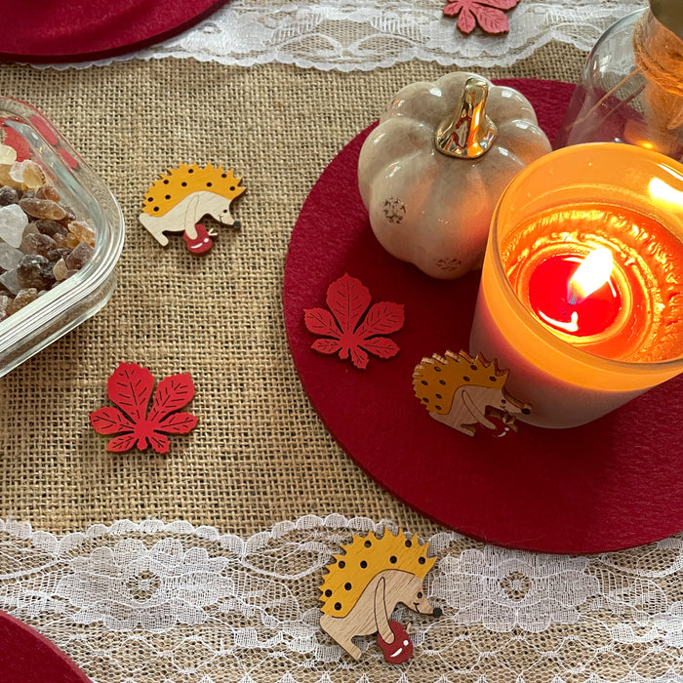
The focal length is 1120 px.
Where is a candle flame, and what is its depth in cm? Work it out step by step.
Position in the image: (590, 274)
Opposite edges: (569, 301), (609, 250)
Apparent span = √((609 − 569)² + (301 − 250)²) = 65 px
True span ≈ 2.3 cm
Depth = focal length × true span / apparent span = 1120 × 2.3 / 65 = 39.6 cm
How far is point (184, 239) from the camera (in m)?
0.45
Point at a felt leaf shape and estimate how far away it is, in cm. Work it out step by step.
Position in the image: (136, 410)
Opposite edges: (91, 423), (193, 396)
Apparent span = √((193 − 91)² + (423 − 396)²) = 106 px
True span ≈ 4.0 cm
Depth = focal length × true span / apparent span = 1120 × 4.0 / 106 = 42.3 cm
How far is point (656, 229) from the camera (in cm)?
40.4
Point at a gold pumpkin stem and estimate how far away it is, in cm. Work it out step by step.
Position in the image: (467, 124)
Opposite edges: (458, 157), (482, 80)
Apparent span = √((482 − 458)² + (157 − 80)²) = 81 px
True span ≈ 2.9 cm
Depth = focal length × true span / apparent span = 1120 × 2.9 / 81 = 40.1 cm
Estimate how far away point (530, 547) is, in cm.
39.8
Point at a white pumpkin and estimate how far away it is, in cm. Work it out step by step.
Position in the image: (444, 168)
Opposite edges: (397, 258), (489, 82)
Apparent span = √((489 − 397)² + (258 − 82)²) = 199 px
True span ≈ 7.2 cm
Depth = focal length × true span / apparent span = 1120 × 7.2 / 199 = 40.5 cm
